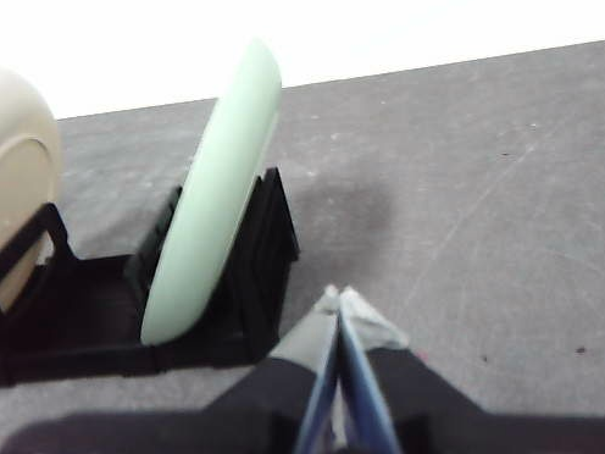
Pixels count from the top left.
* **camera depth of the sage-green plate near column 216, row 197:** 26.0 centimetres
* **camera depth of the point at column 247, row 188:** 28.2 centimetres
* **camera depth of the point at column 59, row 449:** 5.5 centimetres
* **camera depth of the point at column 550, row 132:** 51.5 centimetres
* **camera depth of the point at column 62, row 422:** 5.9 centimetres
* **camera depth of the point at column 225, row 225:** 27.0 centimetres
